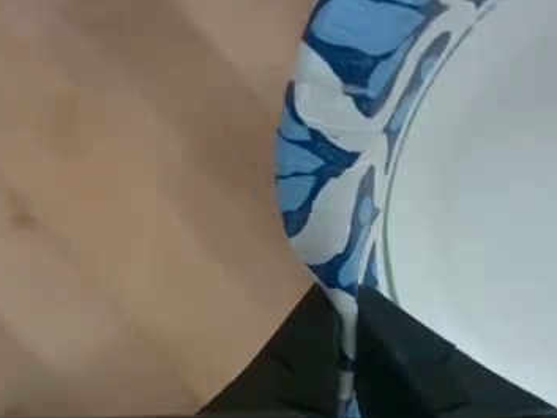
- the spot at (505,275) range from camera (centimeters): 14
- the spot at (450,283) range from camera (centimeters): 14
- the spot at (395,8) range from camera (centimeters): 8
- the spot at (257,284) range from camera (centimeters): 16
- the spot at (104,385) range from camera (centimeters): 20
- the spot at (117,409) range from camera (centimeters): 20
